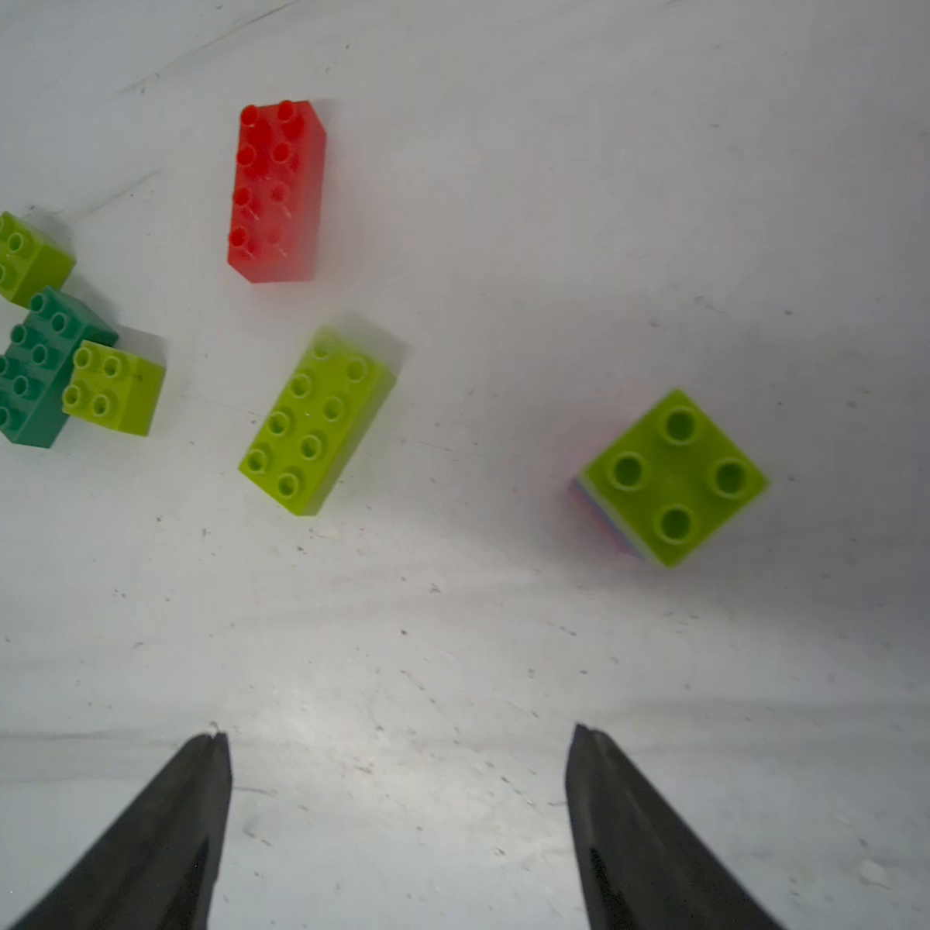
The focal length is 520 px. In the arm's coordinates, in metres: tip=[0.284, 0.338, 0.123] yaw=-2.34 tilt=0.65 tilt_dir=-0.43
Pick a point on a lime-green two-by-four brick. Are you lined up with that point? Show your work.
Lime-green two-by-four brick: pixel (315, 418)
Going straight down, the gripper lands at: (468, 651)
Gap right in the picture ≈ -0.055 m
Gap up in the picture ≈ 0.082 m
Picture right, in the arm's axes = (cos(yaw), sin(yaw)) = (cos(-2.34), sin(-2.34)) = (-0.696, -0.718)
Picture up, in the arm's axes = (-sin(yaw), cos(yaw)) = (0.718, -0.696)
Move = gap right × picture right + gap up × picture up = -0.055 × (-0.696, -0.718) + 0.082 × (0.718, -0.696) = (0.097, -0.018) m
New position = tip + move = (0.284, 0.338) + (0.097, -0.018) = (0.381, 0.320) m
Distance to move = √(0.097² + (-0.018)²) = 0.099 m
Lined up (within 0.02 m)? 0.099 ≥ 0.02, so no
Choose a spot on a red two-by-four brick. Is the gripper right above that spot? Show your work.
Red two-by-four brick: pixel (277, 190)
Going straight down, the gripper lands at: (468, 651)
Gap right in the picture ≈ -0.072 m
Gap up in the picture ≈ 0.171 m
Picture right, in the arm's axes = (cos(yaw), sin(yaw)) = (cos(-2.34), sin(-2.34)) = (-0.696, -0.718)
Picture up, in the arm's axes = (-sin(yaw), cos(yaw)) = (0.718, -0.696)
Move = gap right × picture right + gap up × picture up = -0.072 × (-0.696, -0.718) + 0.171 × (0.718, -0.696) = (0.173, -0.067) m
New position = tip + move = (0.284, 0.338) + (0.173, -0.067) = (0.457, 0.271) m
Distance to move = √(0.173² + (-0.067)²) = 0.186 m
Lined up (within 0.02 m)? 0.186 ≥ 0.02, so no
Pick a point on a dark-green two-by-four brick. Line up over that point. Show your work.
Dark-green two-by-four brick: pixel (38, 371)
Going straight down, the gripper lands at: (468, 651)
Gap right in the picture ≈ -0.192 m
Gap up in the picture ≈ 0.109 m
Picture right, in the arm's axes = (cos(yaw), sin(yaw)) = (cos(-2.34), sin(-2.34)) = (-0.696, -0.718)
Picture up, in the arm's axes = (-sin(yaw), cos(yaw)) = (0.718, -0.696)
Move = gap right × picture right + gap up × picture up = -0.192 × (-0.696, -0.718) + 0.109 × (0.718, -0.696) = (0.212, 0.062) m
New position = tip + move = (0.284, 0.338) + (0.212, 0.062) = (0.496, 0.400) m
Distance to move = √(0.212² + 0.062²) = 0.221 m
Lined up already (within 0.02 m)? 0.221 ≥ 0.02, so no
